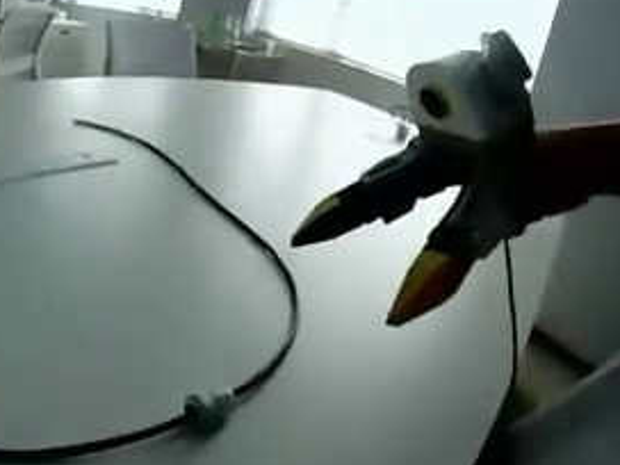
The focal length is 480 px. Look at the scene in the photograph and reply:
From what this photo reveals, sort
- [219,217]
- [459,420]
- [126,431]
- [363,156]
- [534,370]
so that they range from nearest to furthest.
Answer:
[126,431] → [459,420] → [219,217] → [363,156] → [534,370]

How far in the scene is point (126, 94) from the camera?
42.29 inches

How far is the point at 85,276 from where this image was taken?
0.384 meters

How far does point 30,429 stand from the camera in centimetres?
23.1

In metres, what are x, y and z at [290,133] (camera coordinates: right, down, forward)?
(-0.041, -0.234, 1.125)

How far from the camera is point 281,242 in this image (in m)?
0.564

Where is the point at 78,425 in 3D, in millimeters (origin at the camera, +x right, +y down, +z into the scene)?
(-138, 113, 248)

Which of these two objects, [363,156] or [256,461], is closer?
[256,461]

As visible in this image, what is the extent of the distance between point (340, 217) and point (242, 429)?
0.154 meters

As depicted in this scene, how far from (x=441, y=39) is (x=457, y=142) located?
2.495 meters

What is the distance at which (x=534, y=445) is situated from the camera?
0.344 m

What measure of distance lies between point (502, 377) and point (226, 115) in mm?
882

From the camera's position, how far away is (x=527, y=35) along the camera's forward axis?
2214 mm

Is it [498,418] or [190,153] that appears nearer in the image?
[498,418]

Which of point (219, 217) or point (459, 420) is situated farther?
point (219, 217)

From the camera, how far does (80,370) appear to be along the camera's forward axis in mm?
288

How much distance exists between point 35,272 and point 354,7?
279.3 cm

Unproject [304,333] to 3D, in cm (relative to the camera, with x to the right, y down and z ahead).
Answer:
(-0.4, 8.7, 41.2)

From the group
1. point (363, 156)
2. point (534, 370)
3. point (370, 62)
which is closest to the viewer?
point (363, 156)

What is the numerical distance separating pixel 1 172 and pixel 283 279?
39.1 centimetres

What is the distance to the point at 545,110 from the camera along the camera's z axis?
218.1 cm

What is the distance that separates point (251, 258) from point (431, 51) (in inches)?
95.01

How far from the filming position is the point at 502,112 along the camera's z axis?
286mm
